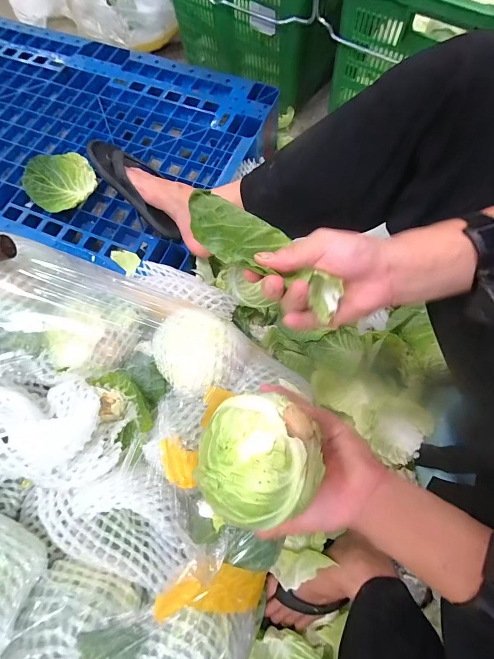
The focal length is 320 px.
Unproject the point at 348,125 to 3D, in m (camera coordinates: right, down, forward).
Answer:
(0.127, -0.254, 0.399)

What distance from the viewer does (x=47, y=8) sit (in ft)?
3.68

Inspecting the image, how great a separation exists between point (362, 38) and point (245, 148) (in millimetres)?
311

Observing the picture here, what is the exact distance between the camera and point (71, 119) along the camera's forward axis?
2.599 feet

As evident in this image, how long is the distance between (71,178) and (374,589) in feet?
3.11

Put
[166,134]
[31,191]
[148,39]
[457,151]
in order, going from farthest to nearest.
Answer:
[148,39] → [166,134] → [31,191] → [457,151]

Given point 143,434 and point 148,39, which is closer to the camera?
point 143,434

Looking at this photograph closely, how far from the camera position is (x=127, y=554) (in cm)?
37.1

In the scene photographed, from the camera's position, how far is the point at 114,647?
327mm

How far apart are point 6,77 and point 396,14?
957mm

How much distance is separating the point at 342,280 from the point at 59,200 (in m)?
0.66

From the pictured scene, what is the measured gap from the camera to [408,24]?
1.883 ft

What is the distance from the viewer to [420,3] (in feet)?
1.78

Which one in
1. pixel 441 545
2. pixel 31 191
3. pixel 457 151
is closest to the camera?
pixel 441 545

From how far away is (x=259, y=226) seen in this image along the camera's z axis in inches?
11.05

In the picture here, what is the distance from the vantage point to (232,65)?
0.89m

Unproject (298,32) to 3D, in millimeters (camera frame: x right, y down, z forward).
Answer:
(116, -673, 724)

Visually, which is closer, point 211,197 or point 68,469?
point 211,197

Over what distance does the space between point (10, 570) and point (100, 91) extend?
0.98m

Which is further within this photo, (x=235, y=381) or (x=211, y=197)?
(x=235, y=381)

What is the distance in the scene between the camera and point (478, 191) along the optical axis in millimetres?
362

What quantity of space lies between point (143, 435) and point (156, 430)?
0.02 m

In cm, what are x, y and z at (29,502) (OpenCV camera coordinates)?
(-27.9, 22.2, 41.0)
